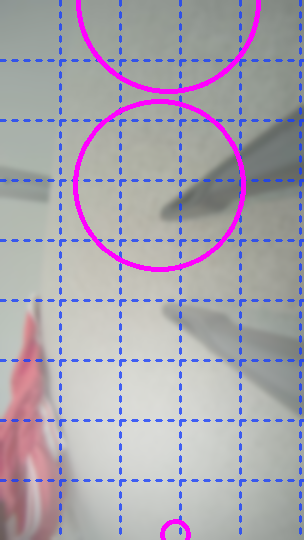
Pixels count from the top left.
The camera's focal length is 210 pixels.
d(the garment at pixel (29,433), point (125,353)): 26.2cm.
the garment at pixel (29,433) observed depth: 28.5cm.
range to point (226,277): 9.9cm.
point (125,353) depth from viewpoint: 15.9cm.
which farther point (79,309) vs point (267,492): Point (79,309).
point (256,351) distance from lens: 6.2cm.
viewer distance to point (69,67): 20.8cm.
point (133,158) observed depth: 13.7cm.
